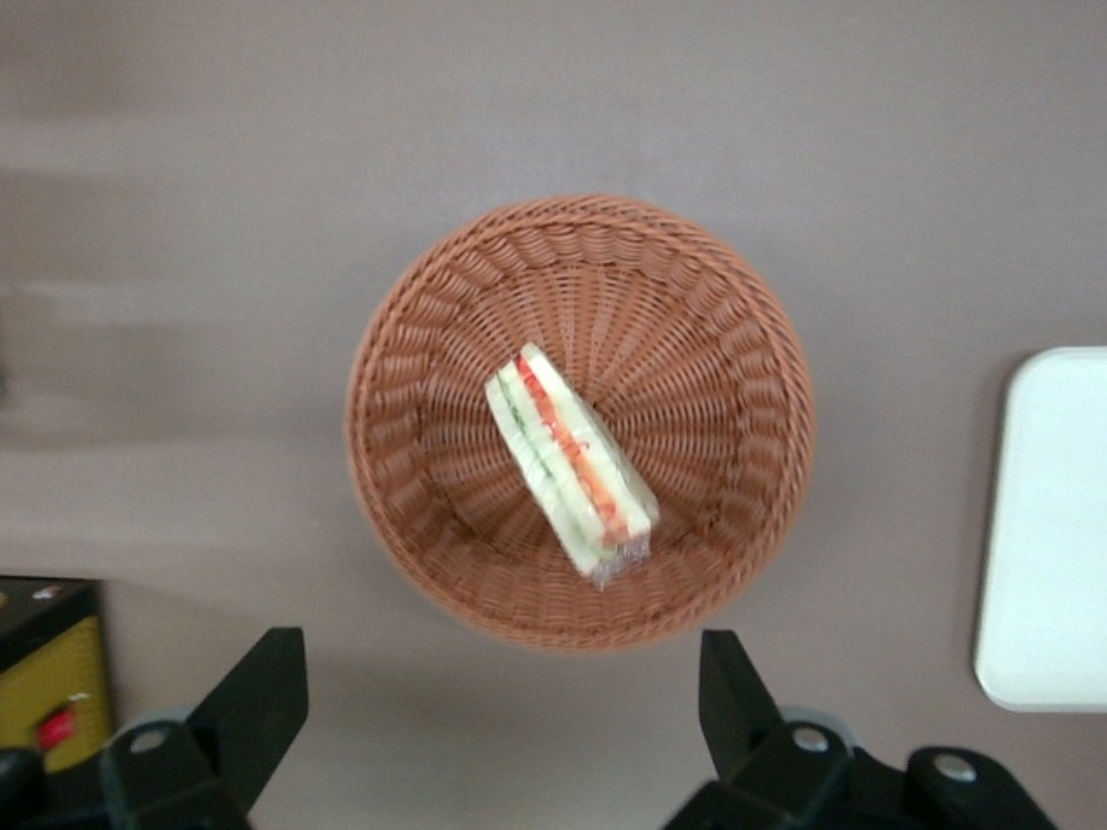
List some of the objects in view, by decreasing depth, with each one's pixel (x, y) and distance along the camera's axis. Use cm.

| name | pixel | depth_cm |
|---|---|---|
| white plastic tray | [1042, 642] | 49.0 |
| yellow black box | [54, 673] | 46.9 |
| brown wicker basket | [692, 362] | 44.9 |
| wrapped sandwich | [599, 509] | 36.5 |

